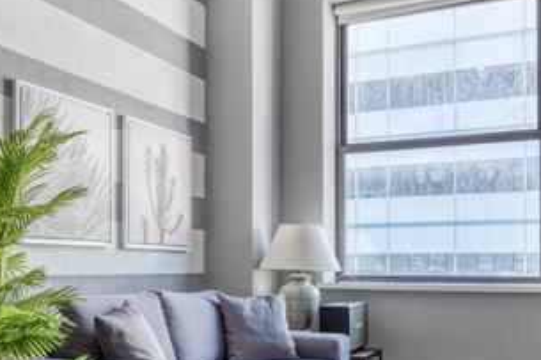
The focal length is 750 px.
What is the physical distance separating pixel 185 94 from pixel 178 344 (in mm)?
1832

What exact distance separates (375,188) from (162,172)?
165cm

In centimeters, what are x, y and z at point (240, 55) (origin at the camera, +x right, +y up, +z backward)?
(-21, 81, -511)

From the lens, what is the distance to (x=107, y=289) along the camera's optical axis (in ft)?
13.0

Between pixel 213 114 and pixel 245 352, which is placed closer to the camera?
pixel 245 352

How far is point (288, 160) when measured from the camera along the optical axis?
17.9 ft

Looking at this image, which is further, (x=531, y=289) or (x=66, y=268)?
(x=531, y=289)

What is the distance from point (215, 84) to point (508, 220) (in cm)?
212

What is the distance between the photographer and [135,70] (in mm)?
4364

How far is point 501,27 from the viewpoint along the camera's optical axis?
17.0 feet

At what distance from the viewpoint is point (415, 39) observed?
213 inches

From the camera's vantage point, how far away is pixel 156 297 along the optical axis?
385 centimetres

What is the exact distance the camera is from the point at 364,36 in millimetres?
5584

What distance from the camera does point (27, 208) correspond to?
104 inches

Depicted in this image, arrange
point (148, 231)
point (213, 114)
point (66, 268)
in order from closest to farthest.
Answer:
point (66, 268), point (148, 231), point (213, 114)

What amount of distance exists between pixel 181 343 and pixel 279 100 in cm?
231

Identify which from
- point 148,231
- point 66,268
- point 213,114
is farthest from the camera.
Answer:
point 213,114

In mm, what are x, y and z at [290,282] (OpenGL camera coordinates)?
(122, -676, -4890)

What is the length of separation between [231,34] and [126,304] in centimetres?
235

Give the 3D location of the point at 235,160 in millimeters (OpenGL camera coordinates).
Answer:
(-244, 123, -5040)

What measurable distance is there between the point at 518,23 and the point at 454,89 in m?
0.55

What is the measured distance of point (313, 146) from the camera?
5399 millimetres

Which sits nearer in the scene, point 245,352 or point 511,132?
point 245,352
